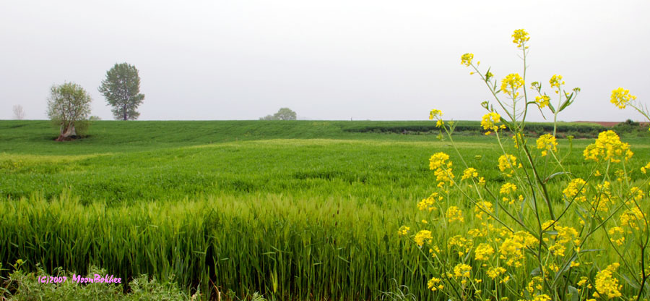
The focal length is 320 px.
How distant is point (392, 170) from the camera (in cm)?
938

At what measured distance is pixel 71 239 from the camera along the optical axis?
2662 mm

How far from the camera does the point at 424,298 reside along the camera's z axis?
238 centimetres

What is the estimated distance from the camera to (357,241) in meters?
2.64

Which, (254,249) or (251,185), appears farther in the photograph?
(251,185)

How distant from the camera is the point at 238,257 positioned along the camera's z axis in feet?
8.66

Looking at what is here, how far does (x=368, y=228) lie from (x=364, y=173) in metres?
5.86

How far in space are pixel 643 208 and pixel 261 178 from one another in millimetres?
7000

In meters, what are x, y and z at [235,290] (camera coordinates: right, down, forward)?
(-0.71, 1.12, 2.55)

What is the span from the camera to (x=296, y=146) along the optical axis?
1978cm

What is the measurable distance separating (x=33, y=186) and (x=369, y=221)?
7.89m

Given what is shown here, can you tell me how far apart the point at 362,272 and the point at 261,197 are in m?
2.32

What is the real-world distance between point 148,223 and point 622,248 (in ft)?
12.3

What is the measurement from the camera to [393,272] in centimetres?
247

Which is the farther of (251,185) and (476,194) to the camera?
(251,185)

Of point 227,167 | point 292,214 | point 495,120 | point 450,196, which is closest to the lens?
point 495,120

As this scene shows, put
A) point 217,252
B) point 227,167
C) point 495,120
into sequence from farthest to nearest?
point 227,167 > point 217,252 > point 495,120

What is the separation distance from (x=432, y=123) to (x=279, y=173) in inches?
1980

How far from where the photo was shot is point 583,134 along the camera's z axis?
47.2 metres

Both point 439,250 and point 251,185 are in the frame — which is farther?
point 251,185

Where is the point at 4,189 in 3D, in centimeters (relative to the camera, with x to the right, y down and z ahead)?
(-654, 80, 650)

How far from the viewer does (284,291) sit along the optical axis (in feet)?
8.09

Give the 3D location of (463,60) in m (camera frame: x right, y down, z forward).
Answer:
(0.75, -0.49, 1.73)
